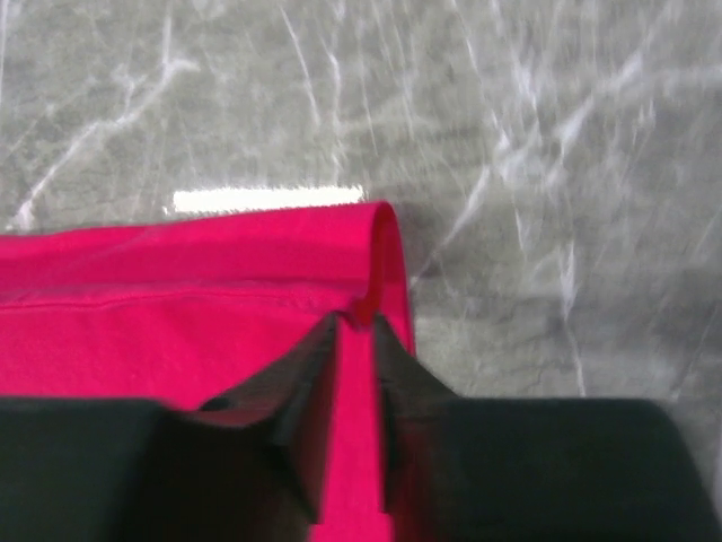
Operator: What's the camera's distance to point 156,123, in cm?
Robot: 23.5 cm
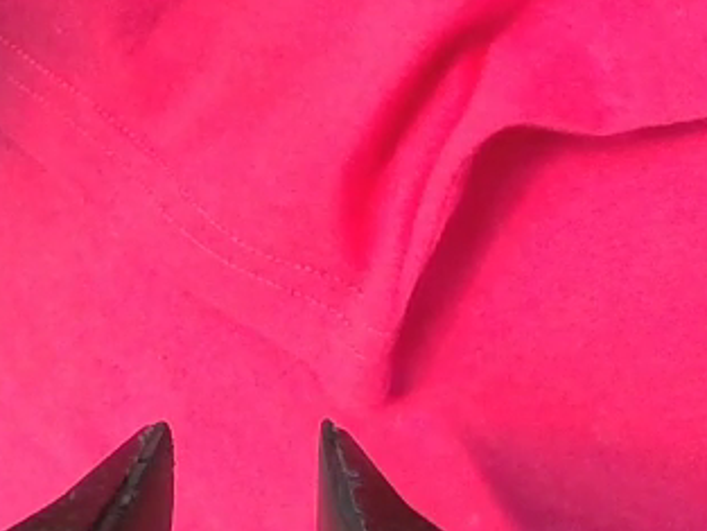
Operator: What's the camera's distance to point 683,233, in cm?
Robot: 16.4 cm
